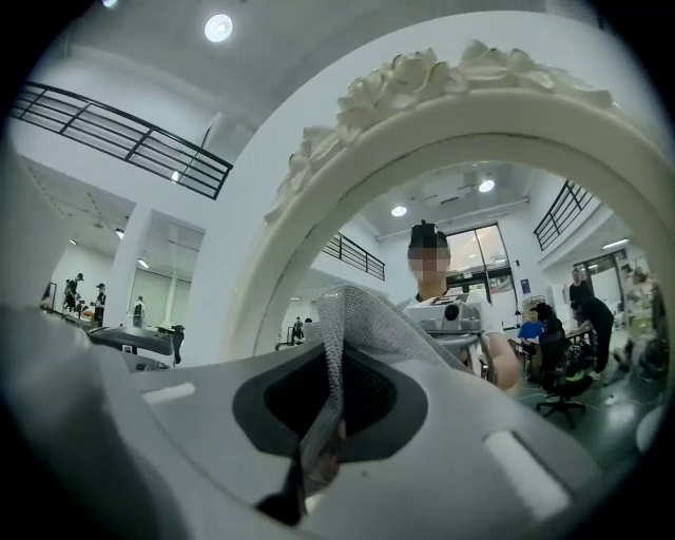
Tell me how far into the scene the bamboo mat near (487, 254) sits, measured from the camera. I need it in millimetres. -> not found
Depth to the cloth near (353, 316), please. I need it in millimetres. -> 104 mm
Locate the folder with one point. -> not in frame
